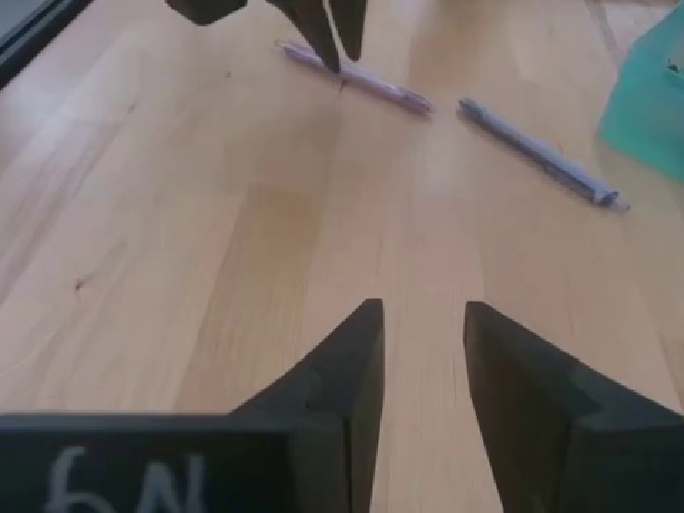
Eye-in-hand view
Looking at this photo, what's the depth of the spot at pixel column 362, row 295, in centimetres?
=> 24.3 cm
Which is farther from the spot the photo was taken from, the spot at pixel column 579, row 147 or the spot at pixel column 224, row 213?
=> the spot at pixel column 579, row 147
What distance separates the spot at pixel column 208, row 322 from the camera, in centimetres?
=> 23.0 cm
